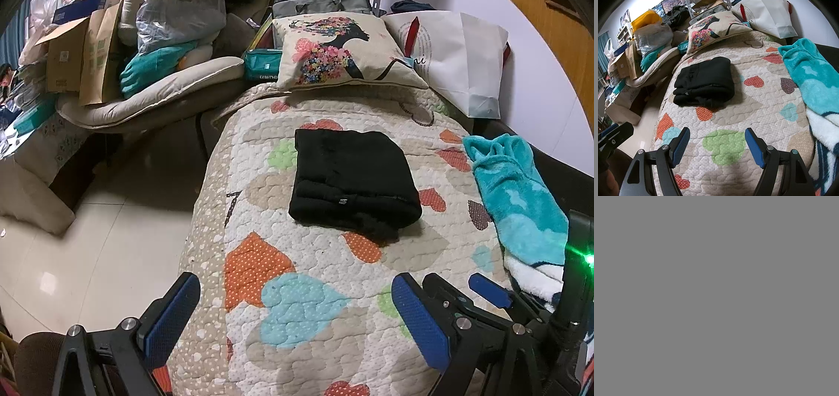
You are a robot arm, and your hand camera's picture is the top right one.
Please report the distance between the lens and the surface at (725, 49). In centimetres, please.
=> 43.8 centimetres.
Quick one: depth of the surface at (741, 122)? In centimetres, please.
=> 20.2 centimetres.
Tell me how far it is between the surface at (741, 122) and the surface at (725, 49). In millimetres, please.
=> 407 millimetres.
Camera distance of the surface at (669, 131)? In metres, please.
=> 0.230 metres.
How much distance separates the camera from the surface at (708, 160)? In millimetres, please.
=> 161 millimetres.
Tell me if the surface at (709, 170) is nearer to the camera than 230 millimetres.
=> Yes.
